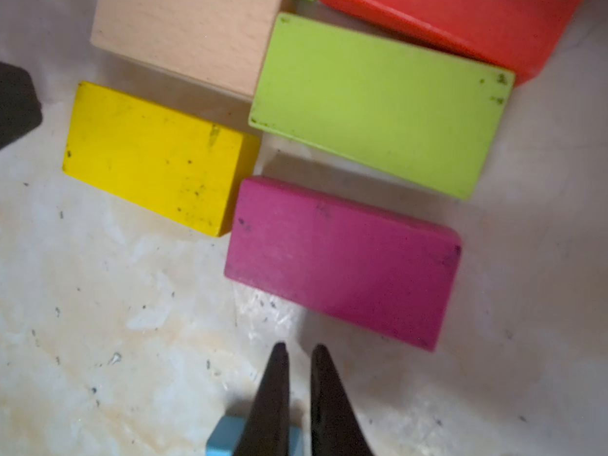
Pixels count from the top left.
Q1. is the magenta block at pixel 354,261 thinner than 56 mm across
A1. yes

Q2. What distance separates the magenta block at pixel 354,261 from the blue block at pixel 225,437? Give it in mm.
A2. 71 mm

Q3. Measure longest side of the magenta block at pixel 354,261. Give it in mm.
A3. 60 mm

